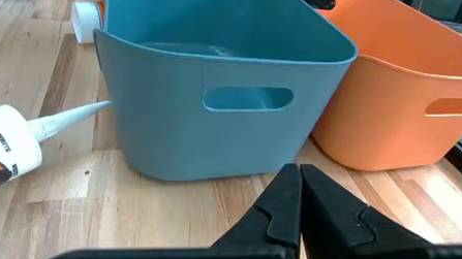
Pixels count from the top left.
Straight-line range from the fingertips to the bins at pixel (264,139): 0.141 metres.
